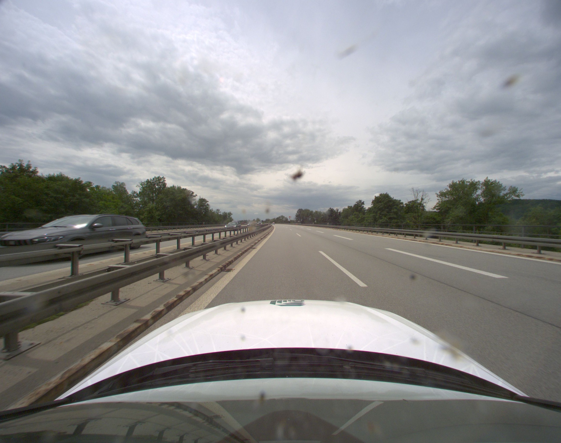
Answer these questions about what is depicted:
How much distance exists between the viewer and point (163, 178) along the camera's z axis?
67.0 metres

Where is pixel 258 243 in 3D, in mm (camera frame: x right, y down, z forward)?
(-1834, 1638, 14835)

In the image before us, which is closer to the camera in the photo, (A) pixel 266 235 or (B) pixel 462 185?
(A) pixel 266 235

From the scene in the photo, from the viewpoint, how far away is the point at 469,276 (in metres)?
5.33

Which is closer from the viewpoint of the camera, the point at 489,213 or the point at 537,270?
the point at 537,270

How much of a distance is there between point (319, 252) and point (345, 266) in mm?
3086

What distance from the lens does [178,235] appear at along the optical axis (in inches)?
321

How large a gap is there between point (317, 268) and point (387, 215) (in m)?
47.7

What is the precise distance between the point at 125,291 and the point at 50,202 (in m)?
33.6

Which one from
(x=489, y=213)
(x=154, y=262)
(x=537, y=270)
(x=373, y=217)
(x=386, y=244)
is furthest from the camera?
(x=489, y=213)

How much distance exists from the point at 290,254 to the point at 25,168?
38764 mm

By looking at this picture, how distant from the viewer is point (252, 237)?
1800cm

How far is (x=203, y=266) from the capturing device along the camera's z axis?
6435 mm

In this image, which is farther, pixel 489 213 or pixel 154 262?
pixel 489 213

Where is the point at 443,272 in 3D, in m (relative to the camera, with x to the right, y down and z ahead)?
(4.37, 1.43, 5.76)

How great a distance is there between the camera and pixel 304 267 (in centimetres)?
688

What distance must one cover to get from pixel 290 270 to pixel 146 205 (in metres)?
68.8

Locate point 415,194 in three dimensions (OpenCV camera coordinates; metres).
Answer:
(27.98, -5.39, 44.92)

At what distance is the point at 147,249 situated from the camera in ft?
29.0

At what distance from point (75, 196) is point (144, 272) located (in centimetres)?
3614

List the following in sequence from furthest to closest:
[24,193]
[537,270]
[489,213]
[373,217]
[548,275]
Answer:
[489,213] > [373,217] > [24,193] > [537,270] > [548,275]

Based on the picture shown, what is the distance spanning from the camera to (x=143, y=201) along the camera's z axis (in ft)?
208

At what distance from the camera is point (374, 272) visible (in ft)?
19.7
